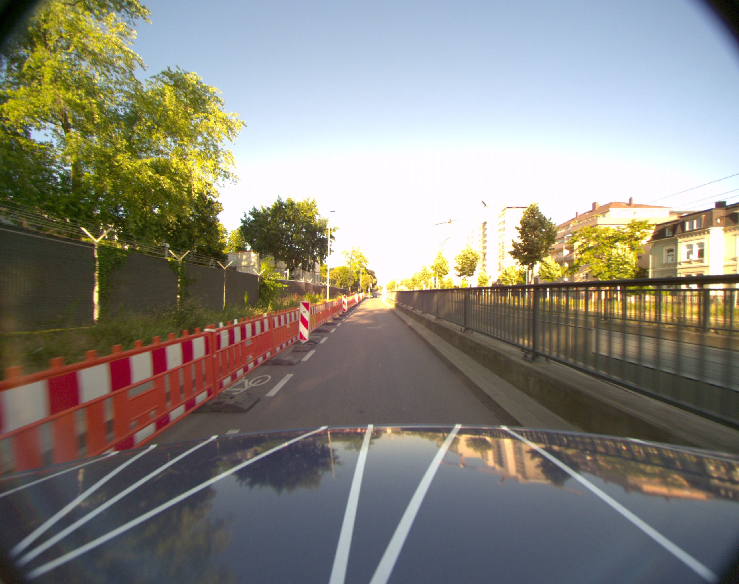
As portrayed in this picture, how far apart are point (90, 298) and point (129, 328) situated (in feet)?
3.23

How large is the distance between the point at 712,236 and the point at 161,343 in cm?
5370

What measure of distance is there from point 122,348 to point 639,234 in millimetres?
59914

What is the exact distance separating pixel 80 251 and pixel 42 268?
2.62 ft

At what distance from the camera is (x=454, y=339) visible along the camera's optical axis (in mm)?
6021

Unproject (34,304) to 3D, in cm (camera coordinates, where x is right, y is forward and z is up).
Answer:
(-629, 485, -17)

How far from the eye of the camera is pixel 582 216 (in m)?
55.6

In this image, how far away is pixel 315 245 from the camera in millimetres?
43296

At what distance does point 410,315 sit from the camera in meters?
12.9

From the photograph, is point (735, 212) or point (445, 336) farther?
point (735, 212)

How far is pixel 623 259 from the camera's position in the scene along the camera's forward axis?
2341cm

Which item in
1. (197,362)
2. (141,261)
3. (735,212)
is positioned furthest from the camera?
(735,212)

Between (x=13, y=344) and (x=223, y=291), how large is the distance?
656 cm

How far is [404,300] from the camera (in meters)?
17.4

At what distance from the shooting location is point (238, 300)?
12.1m

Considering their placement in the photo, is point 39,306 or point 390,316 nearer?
point 39,306

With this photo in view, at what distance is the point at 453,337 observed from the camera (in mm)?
6145

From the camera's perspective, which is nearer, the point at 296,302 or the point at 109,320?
the point at 109,320

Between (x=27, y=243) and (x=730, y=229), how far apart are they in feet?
183

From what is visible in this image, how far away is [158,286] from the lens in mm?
7620

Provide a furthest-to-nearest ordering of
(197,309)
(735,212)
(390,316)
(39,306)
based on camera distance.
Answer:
(735,212) → (390,316) → (197,309) → (39,306)

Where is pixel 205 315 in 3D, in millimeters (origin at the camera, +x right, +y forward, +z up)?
(-5371, 8411, -678)

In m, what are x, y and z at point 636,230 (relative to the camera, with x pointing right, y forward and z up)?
(39.48, 38.54, 9.53)
